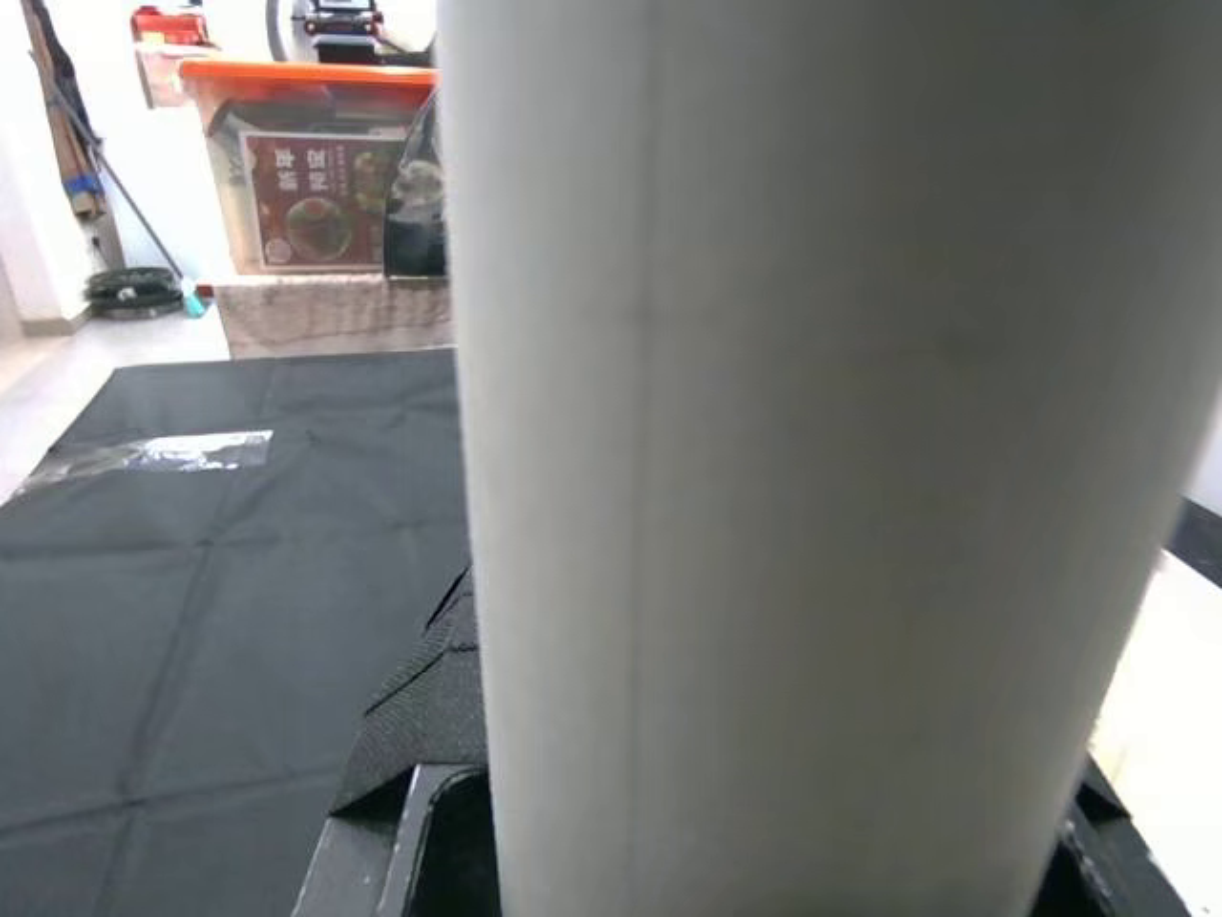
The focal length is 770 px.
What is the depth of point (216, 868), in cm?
29.6
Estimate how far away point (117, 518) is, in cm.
51.5
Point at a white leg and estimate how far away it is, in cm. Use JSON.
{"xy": [802, 438], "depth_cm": 4.5}
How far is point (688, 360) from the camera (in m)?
0.04
